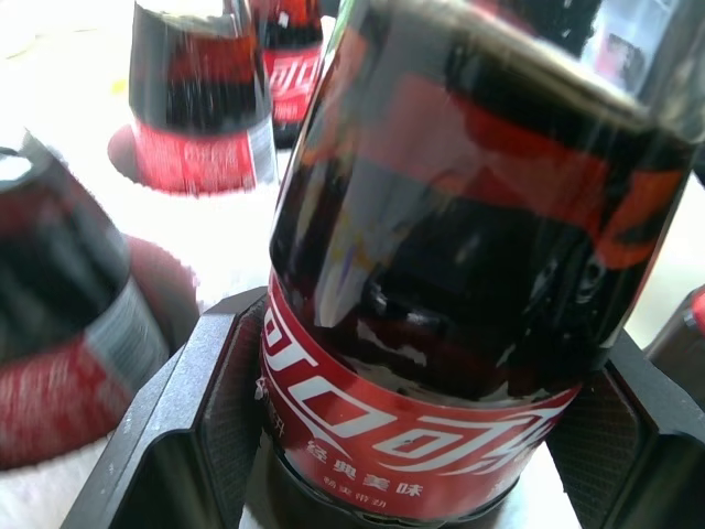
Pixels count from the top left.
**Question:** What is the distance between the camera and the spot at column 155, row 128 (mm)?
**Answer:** The range from the camera to the spot at column 155, row 128 is 134 millimeters.

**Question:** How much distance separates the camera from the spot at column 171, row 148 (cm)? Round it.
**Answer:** Looking through the camera, the spot at column 171, row 148 is about 14 centimeters away.

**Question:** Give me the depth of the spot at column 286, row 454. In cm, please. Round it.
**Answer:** The range from the camera to the spot at column 286, row 454 is 7 centimeters.

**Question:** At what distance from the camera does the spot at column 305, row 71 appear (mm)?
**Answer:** The spot at column 305, row 71 is at a depth of 200 millimeters.

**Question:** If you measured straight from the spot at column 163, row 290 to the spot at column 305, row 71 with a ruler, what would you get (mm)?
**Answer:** The distance of the spot at column 163, row 290 from the spot at column 305, row 71 is about 134 millimeters.

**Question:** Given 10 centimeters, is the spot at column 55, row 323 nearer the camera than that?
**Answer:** Yep.

